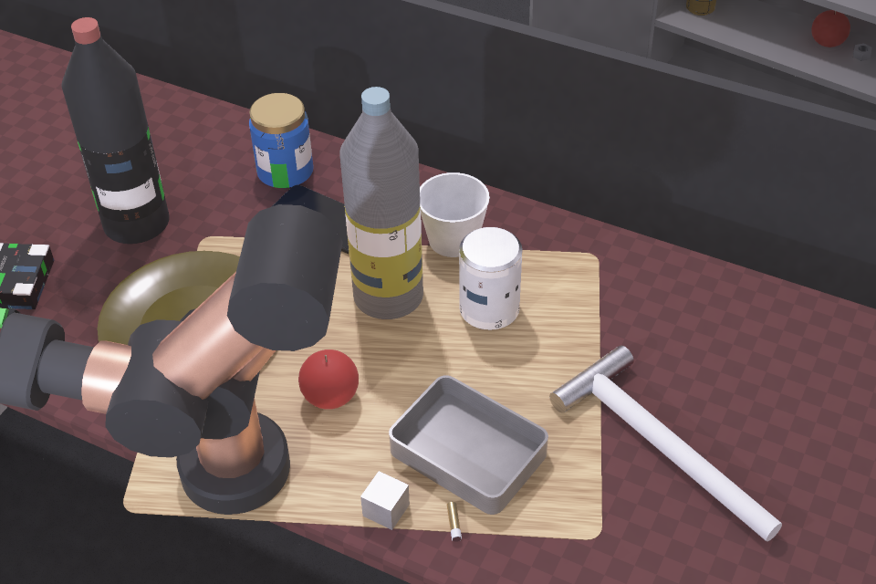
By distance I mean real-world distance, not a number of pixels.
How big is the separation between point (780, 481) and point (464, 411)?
357mm

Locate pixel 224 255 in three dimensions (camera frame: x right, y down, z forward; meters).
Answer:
(-0.271, -0.047, 1.603)

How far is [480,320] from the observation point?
1.52 m

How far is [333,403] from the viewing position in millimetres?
1422

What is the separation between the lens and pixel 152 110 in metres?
1.83

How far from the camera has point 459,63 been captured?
1787 millimetres

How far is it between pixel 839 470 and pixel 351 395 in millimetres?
548

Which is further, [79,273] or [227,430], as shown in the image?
[79,273]

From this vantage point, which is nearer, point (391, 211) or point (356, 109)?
point (391, 211)

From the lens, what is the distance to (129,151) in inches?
60.65

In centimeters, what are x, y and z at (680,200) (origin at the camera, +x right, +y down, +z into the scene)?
(34.1, -12.9, 177.1)

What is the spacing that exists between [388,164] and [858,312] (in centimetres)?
61.6

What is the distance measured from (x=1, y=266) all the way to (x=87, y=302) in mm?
117

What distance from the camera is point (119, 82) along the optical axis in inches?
58.36

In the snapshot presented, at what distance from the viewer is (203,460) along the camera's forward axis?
4.391 feet

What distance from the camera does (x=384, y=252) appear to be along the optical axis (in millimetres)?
1462

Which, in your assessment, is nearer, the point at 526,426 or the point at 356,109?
the point at 526,426
